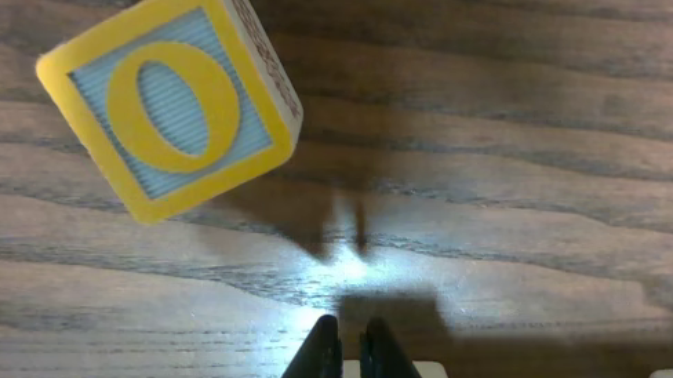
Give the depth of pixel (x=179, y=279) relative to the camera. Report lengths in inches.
4.4 inches or so.
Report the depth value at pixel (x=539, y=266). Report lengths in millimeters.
Somewhere near 113 millimeters.
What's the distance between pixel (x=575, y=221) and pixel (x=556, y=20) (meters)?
Best guess: 0.048 meters.
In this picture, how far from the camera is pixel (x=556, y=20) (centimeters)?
Maybe 9.3 centimeters.
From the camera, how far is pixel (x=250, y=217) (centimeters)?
About 10.6 centimeters.
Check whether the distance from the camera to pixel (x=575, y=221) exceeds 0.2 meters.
No.
